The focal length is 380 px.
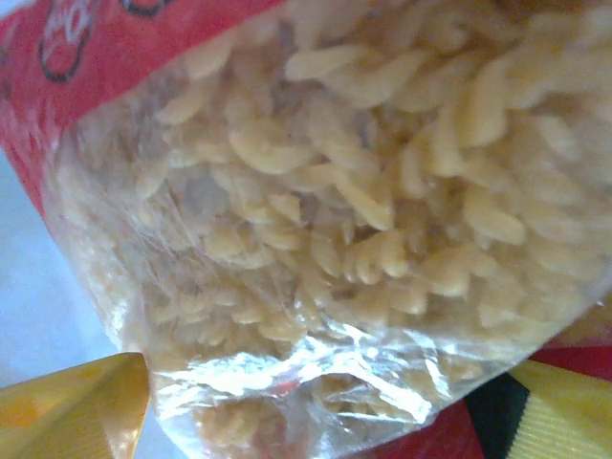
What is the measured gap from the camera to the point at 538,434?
66mm

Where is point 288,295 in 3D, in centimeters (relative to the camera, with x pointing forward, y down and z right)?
(7.3, 1.3, -0.3)

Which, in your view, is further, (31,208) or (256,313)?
(31,208)

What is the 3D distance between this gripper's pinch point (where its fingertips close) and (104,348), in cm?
12.6

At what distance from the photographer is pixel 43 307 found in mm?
176

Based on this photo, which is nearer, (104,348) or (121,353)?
(121,353)

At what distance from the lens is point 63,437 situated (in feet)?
0.205

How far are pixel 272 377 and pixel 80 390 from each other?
0.120 feet

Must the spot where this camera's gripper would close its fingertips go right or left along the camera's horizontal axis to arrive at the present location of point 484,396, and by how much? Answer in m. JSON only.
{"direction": "right", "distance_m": 0.039}

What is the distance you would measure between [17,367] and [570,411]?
0.843 ft

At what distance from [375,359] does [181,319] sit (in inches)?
1.66

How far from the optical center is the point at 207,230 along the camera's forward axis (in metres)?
0.074

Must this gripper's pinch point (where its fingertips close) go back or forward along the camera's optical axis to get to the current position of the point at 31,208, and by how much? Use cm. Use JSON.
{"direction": "forward", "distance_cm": 5.6}

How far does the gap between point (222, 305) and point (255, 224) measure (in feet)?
0.064

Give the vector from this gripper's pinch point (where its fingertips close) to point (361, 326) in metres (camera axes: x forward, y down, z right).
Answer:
(-0.023, -0.017, 0.010)

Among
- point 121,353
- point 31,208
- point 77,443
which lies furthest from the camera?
point 31,208

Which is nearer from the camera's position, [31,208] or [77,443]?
[77,443]

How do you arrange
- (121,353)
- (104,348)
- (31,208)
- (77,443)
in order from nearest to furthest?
(77,443), (121,353), (31,208), (104,348)

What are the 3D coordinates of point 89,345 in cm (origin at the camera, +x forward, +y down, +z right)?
(17.7, 5.5, -10.1)

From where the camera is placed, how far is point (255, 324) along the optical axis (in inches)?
3.00

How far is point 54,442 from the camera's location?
0.198 feet

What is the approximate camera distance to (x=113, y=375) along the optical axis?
78mm

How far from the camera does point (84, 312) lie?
167 millimetres

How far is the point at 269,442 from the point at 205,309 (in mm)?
33

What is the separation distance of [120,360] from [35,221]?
101mm

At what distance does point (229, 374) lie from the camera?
8.1 cm

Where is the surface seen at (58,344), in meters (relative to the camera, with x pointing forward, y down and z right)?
(0.186, 0.057, -0.121)
